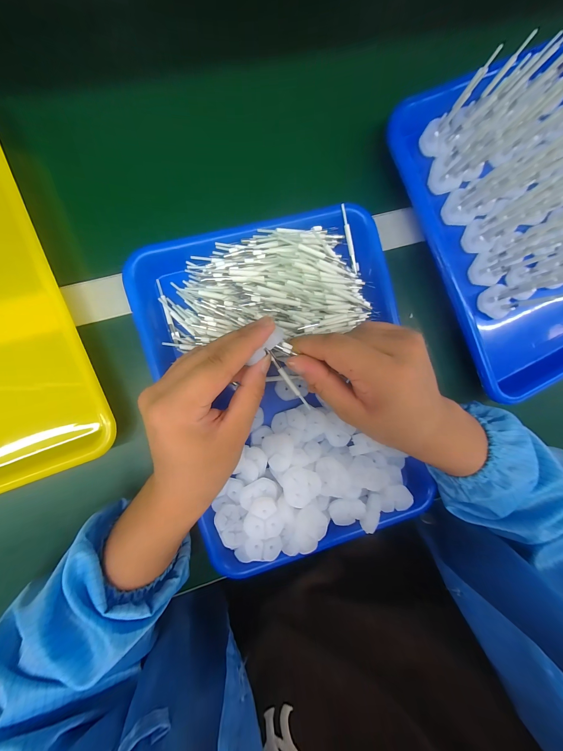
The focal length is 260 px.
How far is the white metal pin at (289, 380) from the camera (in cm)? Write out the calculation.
Edge pixels: (269, 352), (310, 407)
Physical span ≈ 5.7 cm
Apparent span = √((310 - 269)² + (407 - 352)²) = 69 px
Depth = focal length × physical span / apparent span = 260 × 5.7 / 69 = 21.5 cm
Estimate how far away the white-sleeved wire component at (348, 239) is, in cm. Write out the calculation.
Edge pixels: (341, 204), (356, 273)
Physical span ≈ 7.3 cm
Apparent span = √((356 - 341)² + (273 - 204)²) = 71 px
Depth = focal length × physical span / apparent span = 260 × 7.3 / 71 = 26.7 cm
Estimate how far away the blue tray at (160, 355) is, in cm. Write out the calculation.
Edge pixels: (240, 226), (336, 544)
Physical span ≈ 33.2 cm
Apparent span = √((336 - 240)² + (544 - 226)²) = 332 px
Depth = focal length × physical span / apparent span = 260 × 33.2 / 332 = 26.0 cm
